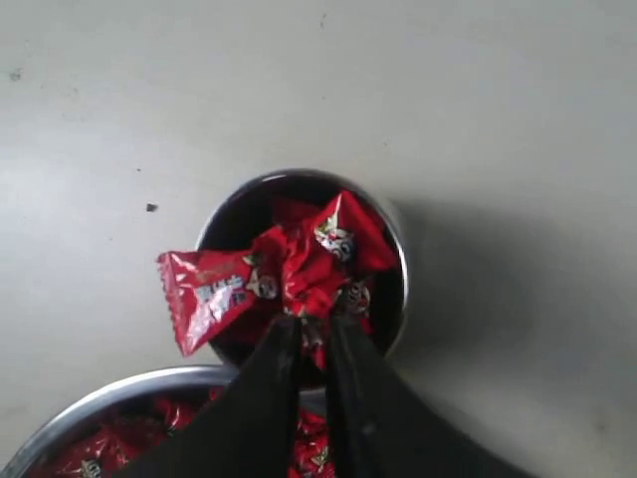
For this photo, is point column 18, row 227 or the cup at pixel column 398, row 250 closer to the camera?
the cup at pixel column 398, row 250
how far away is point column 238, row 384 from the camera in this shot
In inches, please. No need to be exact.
approx. 3 in
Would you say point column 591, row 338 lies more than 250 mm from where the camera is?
no
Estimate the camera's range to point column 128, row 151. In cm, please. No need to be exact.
approx. 24 cm
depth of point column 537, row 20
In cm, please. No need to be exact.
approx. 21 cm
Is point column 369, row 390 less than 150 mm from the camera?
yes
